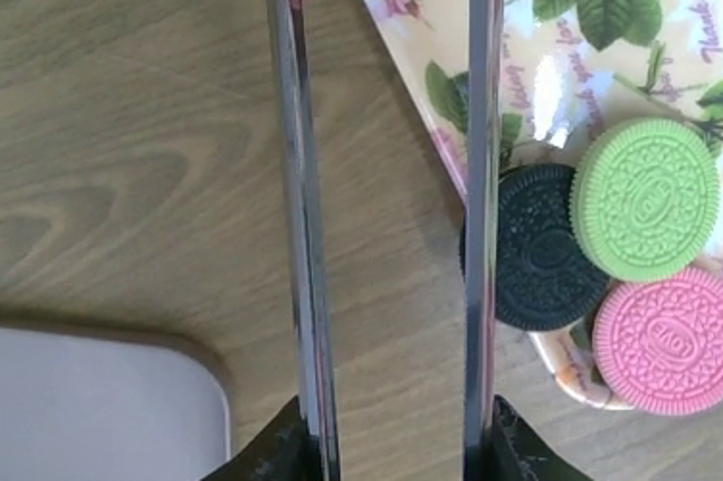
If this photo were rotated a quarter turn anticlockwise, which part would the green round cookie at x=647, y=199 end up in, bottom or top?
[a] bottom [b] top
b
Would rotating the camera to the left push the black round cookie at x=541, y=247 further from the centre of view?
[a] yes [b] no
a
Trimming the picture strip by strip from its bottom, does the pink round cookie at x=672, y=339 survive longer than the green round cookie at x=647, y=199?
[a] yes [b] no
b
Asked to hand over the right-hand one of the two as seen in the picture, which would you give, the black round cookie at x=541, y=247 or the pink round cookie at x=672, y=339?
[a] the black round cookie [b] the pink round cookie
b
